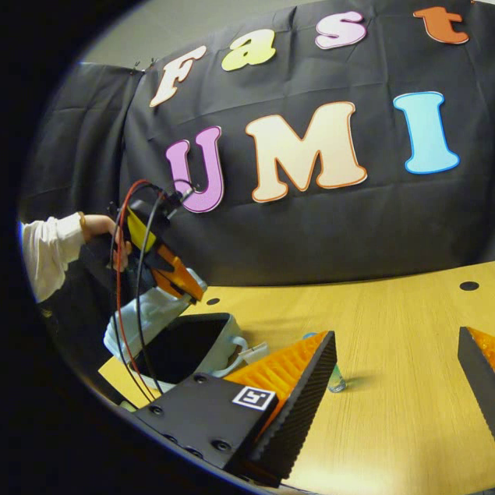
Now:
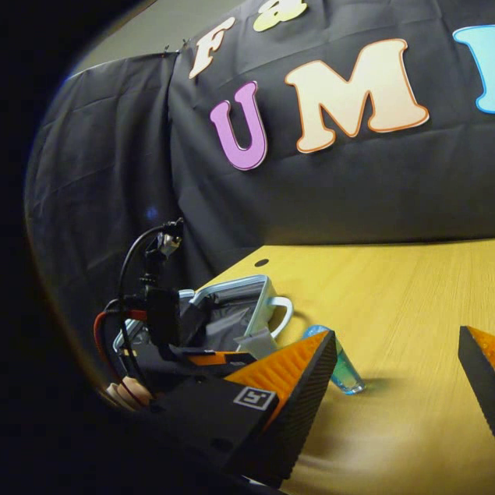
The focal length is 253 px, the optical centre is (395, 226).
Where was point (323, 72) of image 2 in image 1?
[281, 127]
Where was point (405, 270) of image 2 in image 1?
[350, 302]
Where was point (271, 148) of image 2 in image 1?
[227, 194]
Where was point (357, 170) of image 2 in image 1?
[304, 219]
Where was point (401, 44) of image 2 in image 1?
[350, 107]
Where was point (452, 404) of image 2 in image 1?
[418, 389]
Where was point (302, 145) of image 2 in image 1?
[256, 195]
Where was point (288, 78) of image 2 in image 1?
[248, 128]
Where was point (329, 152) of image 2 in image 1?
[280, 203]
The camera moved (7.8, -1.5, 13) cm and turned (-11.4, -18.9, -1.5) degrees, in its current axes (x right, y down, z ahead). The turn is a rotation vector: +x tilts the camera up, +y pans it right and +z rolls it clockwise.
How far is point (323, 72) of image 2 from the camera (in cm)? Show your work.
Same point in image 1: (281, 127)
Lens distortion: too large to triangulate
Depth by eye ≈ 58.0 cm
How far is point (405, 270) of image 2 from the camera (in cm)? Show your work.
Same point in image 1: (350, 302)
Lens distortion: too large to triangulate
Depth by eye ≈ 59.2 cm
